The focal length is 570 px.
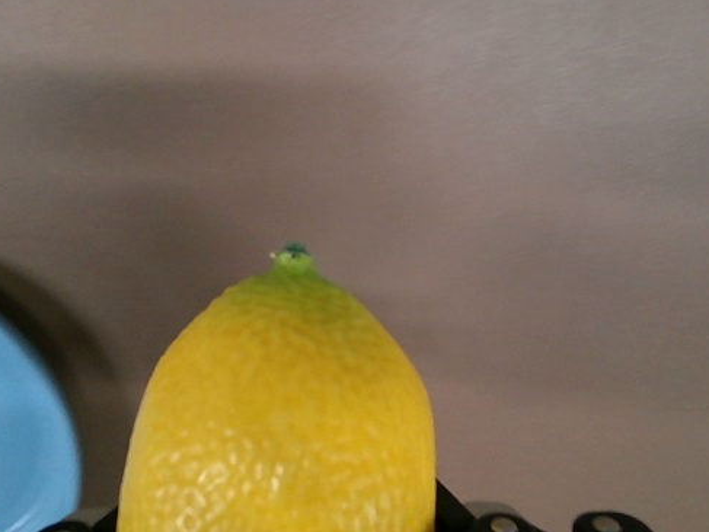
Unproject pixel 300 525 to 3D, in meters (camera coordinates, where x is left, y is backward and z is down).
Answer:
(0.008, -0.086, 0.039)

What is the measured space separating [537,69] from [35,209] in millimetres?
223

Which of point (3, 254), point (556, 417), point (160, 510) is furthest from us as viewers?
point (556, 417)

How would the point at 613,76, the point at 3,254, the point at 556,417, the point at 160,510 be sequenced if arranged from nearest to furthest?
the point at 160,510 → the point at 613,76 → the point at 3,254 → the point at 556,417

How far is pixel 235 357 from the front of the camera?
9.6 cm

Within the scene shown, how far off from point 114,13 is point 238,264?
11.4cm

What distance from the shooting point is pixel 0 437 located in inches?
10.59

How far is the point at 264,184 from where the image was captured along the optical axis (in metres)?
0.242

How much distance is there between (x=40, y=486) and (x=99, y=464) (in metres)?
0.028

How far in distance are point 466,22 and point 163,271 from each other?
0.549 feet

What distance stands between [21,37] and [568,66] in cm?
22.3

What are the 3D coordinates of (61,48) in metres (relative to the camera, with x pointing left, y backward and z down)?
(0.120, -0.223, -0.089)

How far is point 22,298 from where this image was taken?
257 mm

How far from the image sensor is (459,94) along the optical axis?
0.231 meters

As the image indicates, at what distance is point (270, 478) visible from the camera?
0.086 meters

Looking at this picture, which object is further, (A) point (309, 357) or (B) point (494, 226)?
(B) point (494, 226)

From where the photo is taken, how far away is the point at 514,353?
268mm

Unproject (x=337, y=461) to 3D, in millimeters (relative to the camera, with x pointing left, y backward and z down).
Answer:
(3, -89, 31)

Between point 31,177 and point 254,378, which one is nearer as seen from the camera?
point 254,378

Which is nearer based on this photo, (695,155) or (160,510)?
(160,510)

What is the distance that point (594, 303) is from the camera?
26.0 centimetres

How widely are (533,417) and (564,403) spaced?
0.053 feet

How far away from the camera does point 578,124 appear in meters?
0.235
